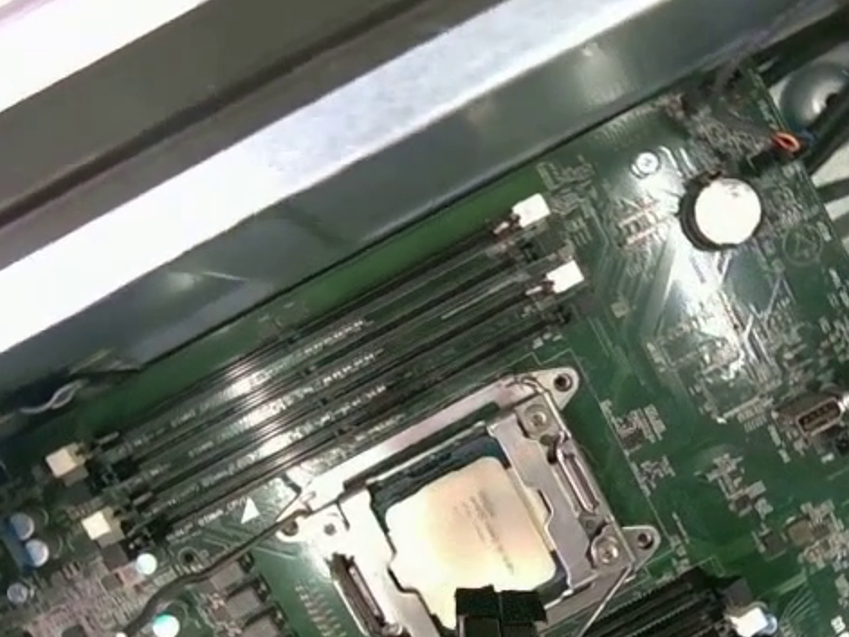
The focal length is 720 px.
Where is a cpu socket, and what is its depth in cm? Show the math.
Position in the image: (482, 495)
Opposite edges: (342, 595), (589, 471)
Size in pixels = sqrt((589 - 342)^2 + (595 - 471)^2) = 276 px
Real size ≈ 8.4 cm
Depth = focal length * real size / size in pixels = 720 * 8.4 / 276 = 21.9 cm
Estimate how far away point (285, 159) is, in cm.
6.6
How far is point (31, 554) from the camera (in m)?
0.210
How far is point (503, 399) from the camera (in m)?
0.218
